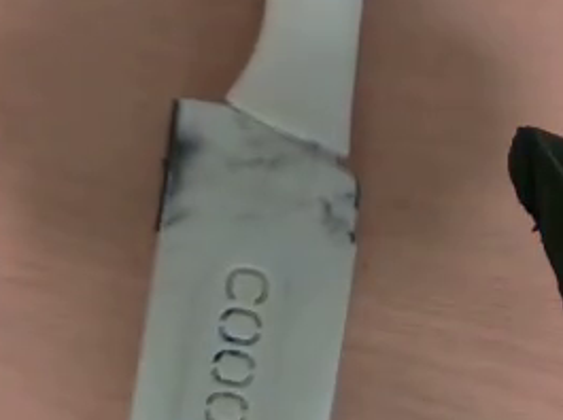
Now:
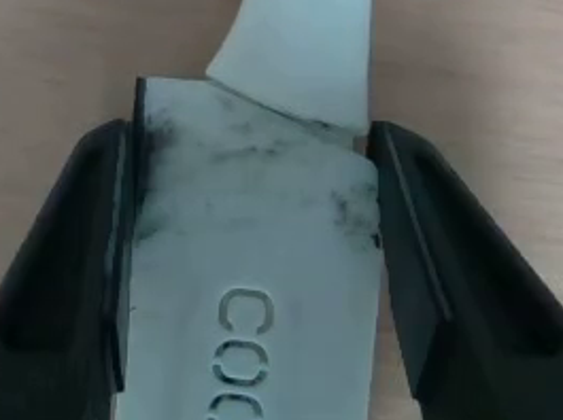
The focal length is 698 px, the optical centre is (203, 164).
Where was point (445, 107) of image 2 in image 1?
[442, 132]
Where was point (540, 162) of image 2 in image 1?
hidden
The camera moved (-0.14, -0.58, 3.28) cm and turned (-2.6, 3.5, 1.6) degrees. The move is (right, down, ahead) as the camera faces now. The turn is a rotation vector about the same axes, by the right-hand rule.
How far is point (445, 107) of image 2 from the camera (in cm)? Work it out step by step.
Same point in image 1: (442, 132)
Lens distortion: small
Without the rotation = (442, 132) rotated by (2.6, -3.5, -1.6) degrees = (395, 95)
Disparity in x = 395 - 445 = -50 px
Pixels from centre = 395 - 203 = 192 px
Depth = (focal length · move right - pixels from centre · move ahead) / disparity = (698 · (-0.14) - 192 · 3.28) / (-50) = (-97.72 - 629.76) / (-50) = -727.48 / (-50) = 14.5 cm
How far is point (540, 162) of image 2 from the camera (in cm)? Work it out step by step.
Same point in image 1: hidden, so can't triangulate
Depth ≈ 14.5 cm
